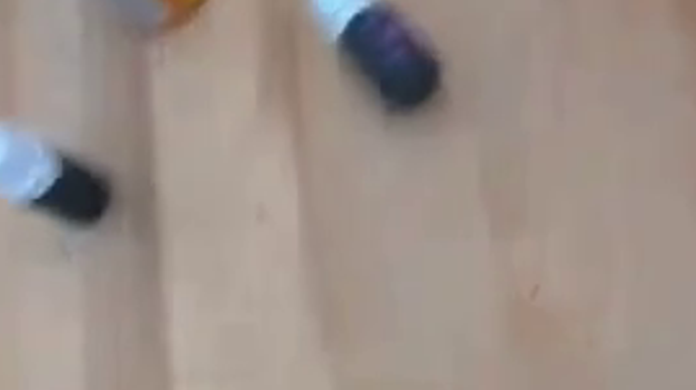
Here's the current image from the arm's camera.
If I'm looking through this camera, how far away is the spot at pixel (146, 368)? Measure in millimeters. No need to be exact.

Approx. 238mm

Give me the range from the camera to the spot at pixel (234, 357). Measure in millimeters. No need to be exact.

Approx. 230mm

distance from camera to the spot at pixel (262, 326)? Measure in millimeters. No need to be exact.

Approx. 231mm

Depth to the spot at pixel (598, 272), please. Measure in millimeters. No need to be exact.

Approx. 205mm

